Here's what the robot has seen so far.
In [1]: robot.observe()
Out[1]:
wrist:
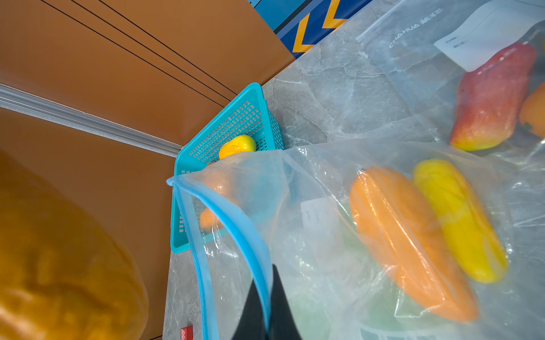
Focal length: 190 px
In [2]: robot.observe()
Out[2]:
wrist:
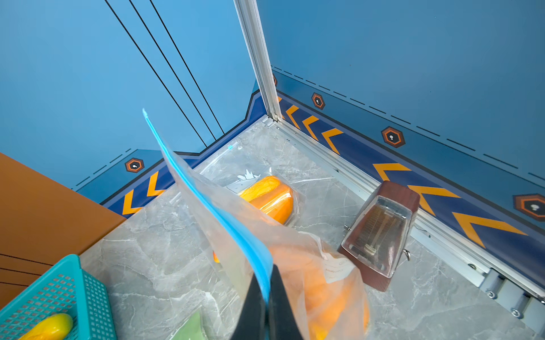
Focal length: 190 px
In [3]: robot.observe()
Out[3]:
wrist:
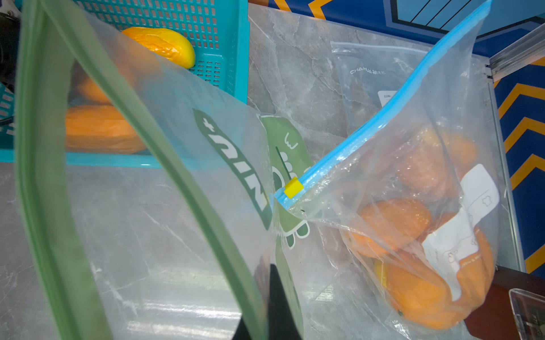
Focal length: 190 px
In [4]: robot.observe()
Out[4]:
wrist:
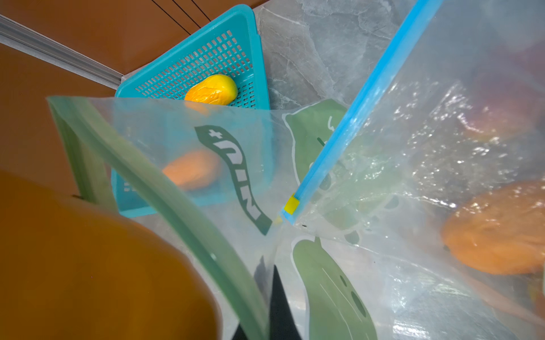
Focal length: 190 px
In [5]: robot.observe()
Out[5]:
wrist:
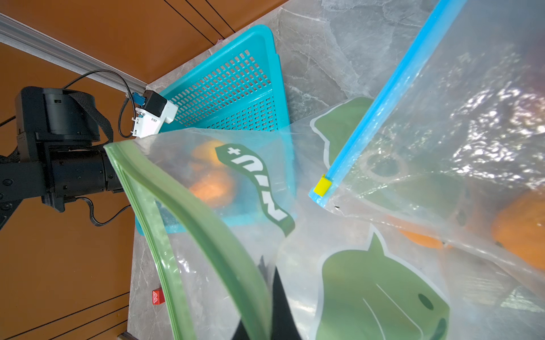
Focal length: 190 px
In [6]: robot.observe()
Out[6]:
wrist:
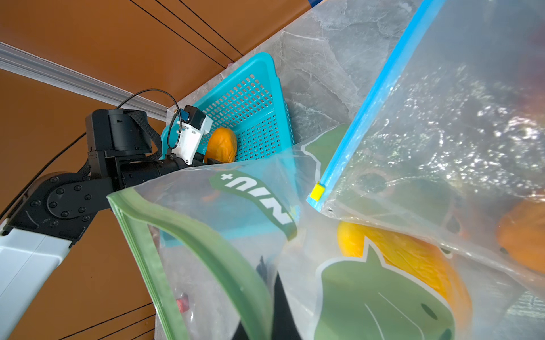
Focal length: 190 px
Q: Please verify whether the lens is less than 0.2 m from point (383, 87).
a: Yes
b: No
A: a
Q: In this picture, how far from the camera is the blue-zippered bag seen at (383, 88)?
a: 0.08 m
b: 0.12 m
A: b
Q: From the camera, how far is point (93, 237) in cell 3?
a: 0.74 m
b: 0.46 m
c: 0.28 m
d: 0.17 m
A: c
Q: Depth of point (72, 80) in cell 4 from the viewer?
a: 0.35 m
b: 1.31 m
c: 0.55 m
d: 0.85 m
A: c
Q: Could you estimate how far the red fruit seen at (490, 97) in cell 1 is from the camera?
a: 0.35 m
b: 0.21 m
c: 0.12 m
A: b
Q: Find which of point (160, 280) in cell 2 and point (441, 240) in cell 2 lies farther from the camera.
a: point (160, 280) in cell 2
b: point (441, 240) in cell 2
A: a
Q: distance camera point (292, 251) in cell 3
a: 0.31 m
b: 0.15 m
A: a
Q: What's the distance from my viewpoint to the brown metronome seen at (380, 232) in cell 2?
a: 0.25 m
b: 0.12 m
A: a
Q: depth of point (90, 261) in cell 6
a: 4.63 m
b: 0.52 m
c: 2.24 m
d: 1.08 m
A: b
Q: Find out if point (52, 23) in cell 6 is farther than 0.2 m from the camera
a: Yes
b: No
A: a
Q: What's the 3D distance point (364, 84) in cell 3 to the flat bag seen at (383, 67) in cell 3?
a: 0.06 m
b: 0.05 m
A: a
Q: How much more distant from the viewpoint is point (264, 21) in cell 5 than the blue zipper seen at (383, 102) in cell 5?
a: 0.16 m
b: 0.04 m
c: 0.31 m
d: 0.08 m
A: c
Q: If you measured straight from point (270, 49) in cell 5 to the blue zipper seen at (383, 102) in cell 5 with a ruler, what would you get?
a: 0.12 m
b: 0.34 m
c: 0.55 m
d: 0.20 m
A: d
